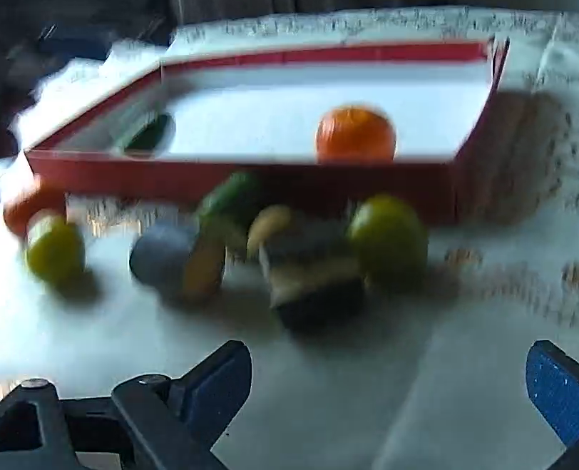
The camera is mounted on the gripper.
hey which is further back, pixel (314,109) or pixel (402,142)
Pixel (314,109).
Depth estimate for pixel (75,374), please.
About 21.1 cm.
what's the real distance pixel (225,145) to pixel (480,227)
About 19.7 cm.
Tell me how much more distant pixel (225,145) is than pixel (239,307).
About 14.1 cm.
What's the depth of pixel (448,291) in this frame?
About 20.7 cm.
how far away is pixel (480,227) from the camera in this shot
About 23.5 cm.
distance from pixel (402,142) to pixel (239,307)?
About 15.5 cm.
